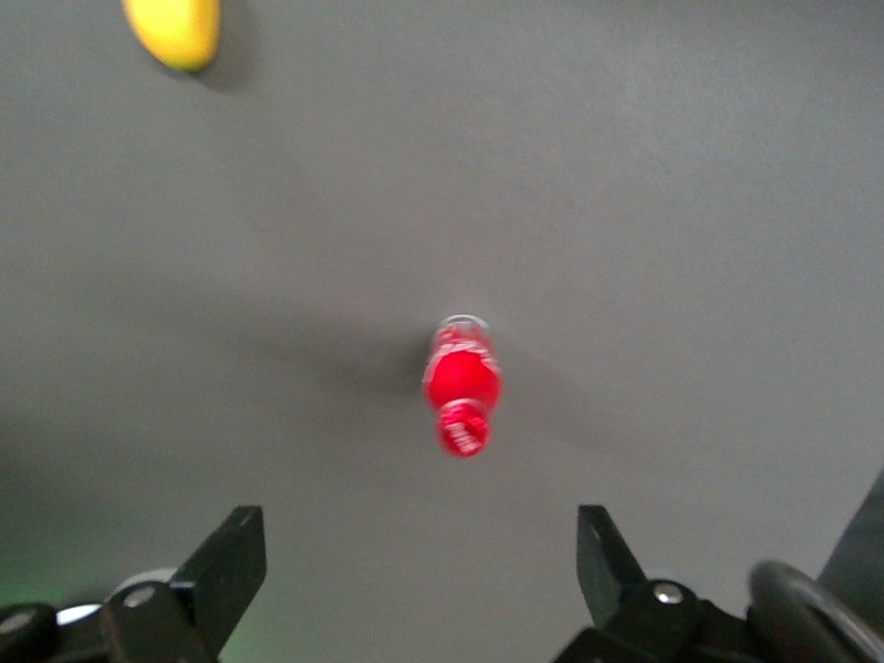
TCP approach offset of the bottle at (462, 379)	17 cm
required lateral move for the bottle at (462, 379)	right
